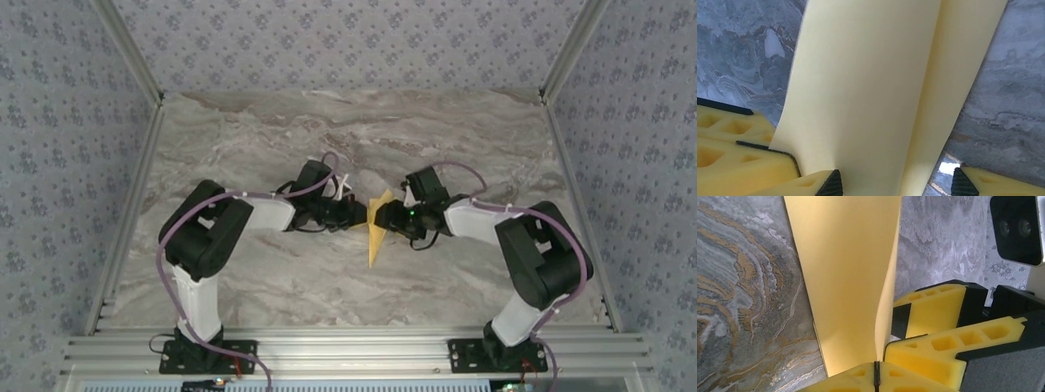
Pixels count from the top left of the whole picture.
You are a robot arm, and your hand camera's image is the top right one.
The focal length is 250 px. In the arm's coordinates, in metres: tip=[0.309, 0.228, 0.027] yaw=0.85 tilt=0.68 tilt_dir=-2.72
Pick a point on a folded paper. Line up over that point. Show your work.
Folded paper: at (881, 59)
Spot straight below the gripper: (910, 170)
Error right in the image ~ -0.008 m
Error up in the image ~ 0.044 m
Image right, in the arm's axes = (cos(yaw), sin(yaw)) = (cos(0.85), sin(0.85)) = (0.660, 0.751)
Image up, in the arm's axes = (-sin(yaw), cos(yaw)) = (-0.751, 0.660)
Move = error right * image right + error up * image up = -0.008 * (0.660, 0.751) + 0.044 * (-0.751, 0.660) = (-0.038, 0.023) m
New position = tip + move = (0.309, 0.228) + (-0.038, 0.023) = (0.271, 0.251) m
Length of the move = sqrt((-0.038)**2 + 0.023**2) = 0.044 m
Lined up before the move (within 0.02 m)? 0.044 >= 0.02, so no
